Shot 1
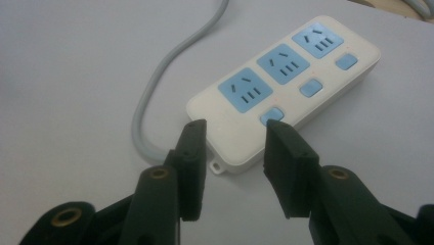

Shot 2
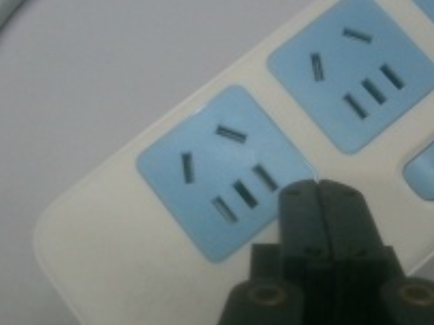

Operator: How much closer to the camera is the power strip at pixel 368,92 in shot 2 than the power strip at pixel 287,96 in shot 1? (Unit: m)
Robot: 0.061
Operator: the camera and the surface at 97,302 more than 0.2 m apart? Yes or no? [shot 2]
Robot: No.
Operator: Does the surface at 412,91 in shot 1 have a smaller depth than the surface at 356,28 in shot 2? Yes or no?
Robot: No.
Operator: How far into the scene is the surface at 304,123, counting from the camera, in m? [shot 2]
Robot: 0.116
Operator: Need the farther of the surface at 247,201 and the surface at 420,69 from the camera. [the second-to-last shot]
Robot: surface at 420,69
